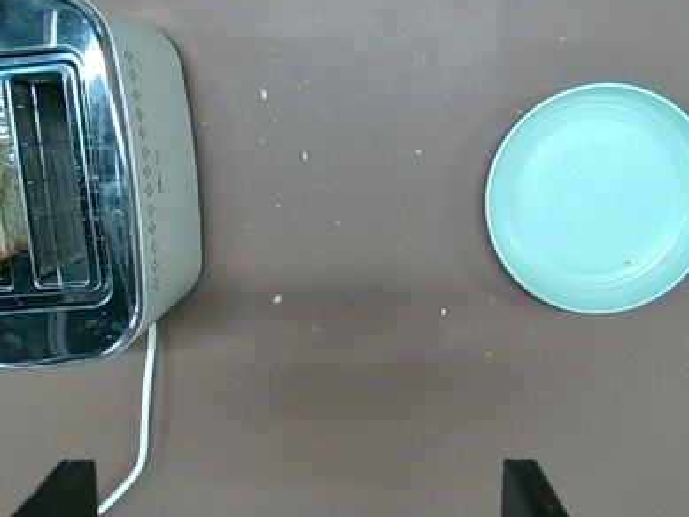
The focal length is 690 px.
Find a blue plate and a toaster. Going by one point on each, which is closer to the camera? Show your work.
Blue plate: at (601, 188), depth: about 59.8 cm
Toaster: at (82, 84), depth: about 42.9 cm
Depths: 42.9 < 59.8
Answer: toaster
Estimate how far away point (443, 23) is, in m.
0.59
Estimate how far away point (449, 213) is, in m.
0.61
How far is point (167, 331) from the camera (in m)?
0.64
